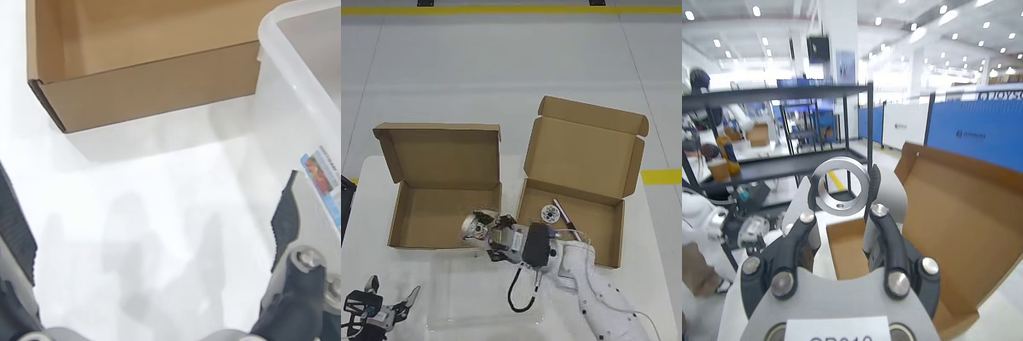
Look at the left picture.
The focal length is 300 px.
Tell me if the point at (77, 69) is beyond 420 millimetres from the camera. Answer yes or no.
no
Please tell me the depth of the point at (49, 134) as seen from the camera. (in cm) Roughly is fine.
about 24 centimetres
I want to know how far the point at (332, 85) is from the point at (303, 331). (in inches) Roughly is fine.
about 9 inches
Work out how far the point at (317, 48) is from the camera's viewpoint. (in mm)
about 198 millimetres
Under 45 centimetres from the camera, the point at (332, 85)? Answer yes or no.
yes
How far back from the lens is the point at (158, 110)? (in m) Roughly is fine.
about 0.25 metres
